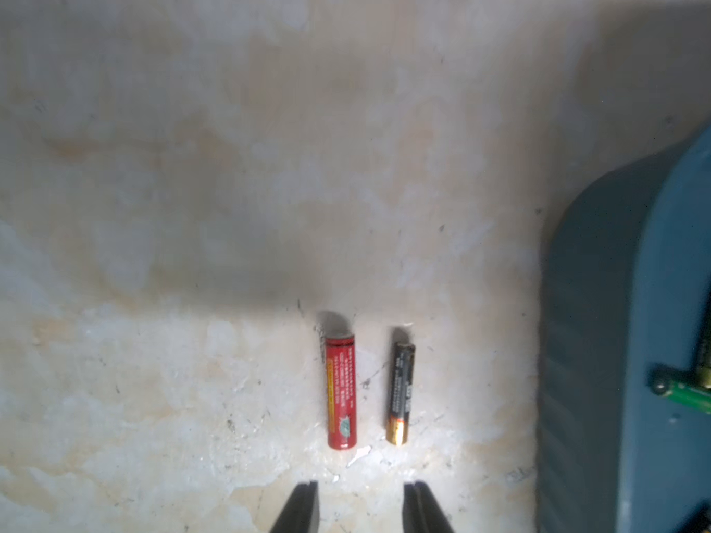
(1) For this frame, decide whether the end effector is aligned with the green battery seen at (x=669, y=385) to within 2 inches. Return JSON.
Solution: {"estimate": false}
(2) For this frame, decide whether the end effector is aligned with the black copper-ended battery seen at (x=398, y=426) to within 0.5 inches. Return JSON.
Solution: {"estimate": false}
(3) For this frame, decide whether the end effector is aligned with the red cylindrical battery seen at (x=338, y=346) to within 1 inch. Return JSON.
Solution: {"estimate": true}
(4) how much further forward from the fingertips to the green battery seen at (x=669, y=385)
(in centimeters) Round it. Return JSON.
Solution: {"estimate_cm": 6}
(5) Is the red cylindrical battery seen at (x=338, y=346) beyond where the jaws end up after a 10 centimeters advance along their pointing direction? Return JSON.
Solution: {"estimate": false}
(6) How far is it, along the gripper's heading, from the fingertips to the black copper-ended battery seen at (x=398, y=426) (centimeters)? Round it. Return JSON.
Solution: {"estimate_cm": 5}
